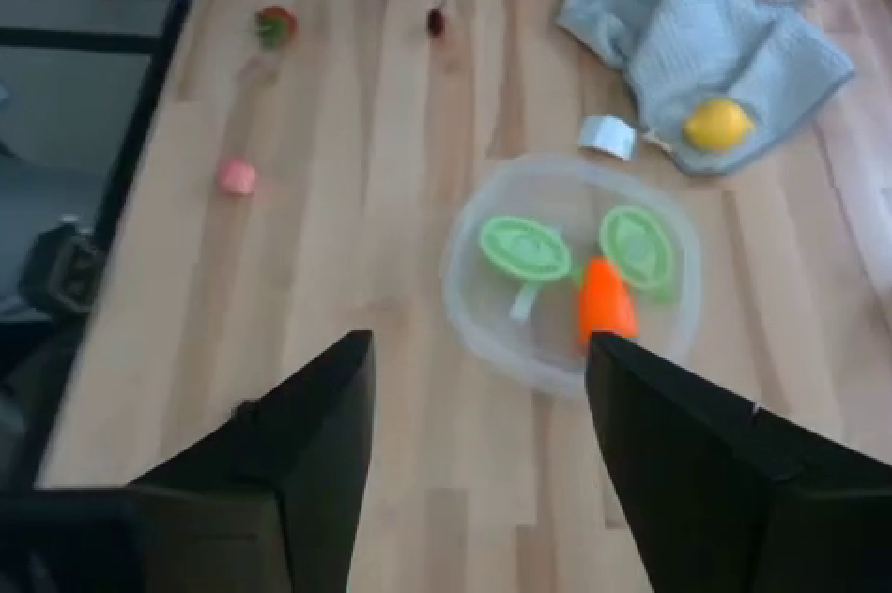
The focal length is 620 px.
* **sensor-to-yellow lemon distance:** 51.0 centimeters.
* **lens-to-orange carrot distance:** 42.2 centimeters.
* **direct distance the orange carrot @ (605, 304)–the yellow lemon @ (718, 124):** 20.5 centimeters.
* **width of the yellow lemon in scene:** 4.9 centimeters.
